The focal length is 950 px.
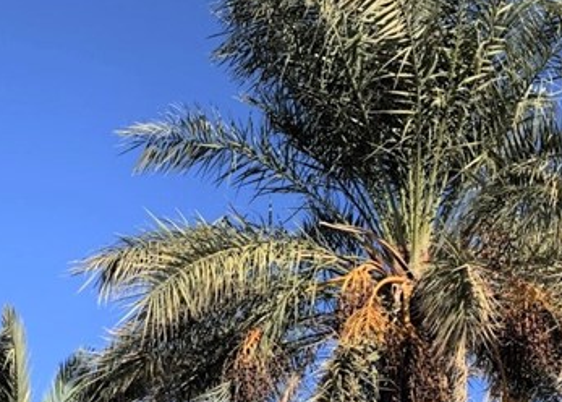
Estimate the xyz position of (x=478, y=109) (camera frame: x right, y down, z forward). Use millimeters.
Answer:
(2042, -945, 9804)

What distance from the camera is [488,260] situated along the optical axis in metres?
9.76

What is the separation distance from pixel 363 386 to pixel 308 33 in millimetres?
3781

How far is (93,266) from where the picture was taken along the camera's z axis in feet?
32.3

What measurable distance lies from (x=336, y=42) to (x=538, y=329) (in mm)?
3530

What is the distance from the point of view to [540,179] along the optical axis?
9.59 m

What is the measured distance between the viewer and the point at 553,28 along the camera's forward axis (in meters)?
9.79

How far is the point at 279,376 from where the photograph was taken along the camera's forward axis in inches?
393

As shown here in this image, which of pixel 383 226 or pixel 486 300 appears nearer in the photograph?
pixel 486 300

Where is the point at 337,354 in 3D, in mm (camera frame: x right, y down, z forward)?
(542, 1463, 9022)

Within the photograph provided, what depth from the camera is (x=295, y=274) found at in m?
9.80

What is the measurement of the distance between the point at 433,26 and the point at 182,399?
5022mm

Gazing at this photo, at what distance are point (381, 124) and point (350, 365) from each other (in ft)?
8.83

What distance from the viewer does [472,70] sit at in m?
9.63

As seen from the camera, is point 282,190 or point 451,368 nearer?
point 451,368

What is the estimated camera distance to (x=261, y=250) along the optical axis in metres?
9.58

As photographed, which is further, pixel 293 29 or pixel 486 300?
pixel 293 29

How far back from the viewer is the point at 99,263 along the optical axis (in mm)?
9839

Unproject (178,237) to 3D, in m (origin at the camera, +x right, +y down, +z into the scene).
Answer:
(-1.05, 0.38, 9.90)

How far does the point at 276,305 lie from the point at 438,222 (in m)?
2.01

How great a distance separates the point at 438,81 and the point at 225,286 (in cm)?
302
